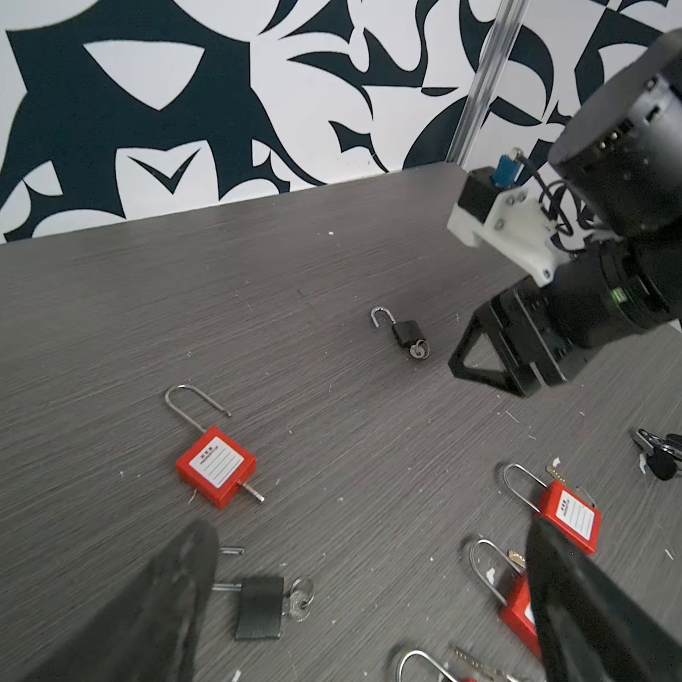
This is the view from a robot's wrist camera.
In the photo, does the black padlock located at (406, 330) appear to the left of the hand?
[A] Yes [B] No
[B]
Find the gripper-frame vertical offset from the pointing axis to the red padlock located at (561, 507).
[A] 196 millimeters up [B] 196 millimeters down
[B]
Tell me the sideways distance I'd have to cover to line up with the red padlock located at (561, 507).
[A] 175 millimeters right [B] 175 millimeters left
[A]
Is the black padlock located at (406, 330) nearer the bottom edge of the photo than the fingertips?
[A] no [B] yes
[A]
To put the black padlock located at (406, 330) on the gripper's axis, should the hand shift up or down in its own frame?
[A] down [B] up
[A]
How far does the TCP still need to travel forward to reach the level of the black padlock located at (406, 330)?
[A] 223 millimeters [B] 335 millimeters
[B]
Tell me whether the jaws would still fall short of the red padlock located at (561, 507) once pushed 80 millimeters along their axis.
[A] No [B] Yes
[B]
